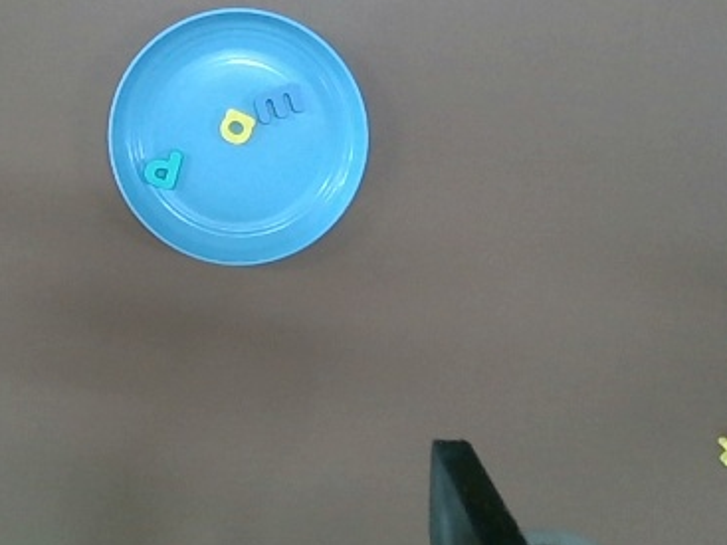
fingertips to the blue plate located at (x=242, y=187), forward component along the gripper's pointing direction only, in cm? 44.7 centimetres.
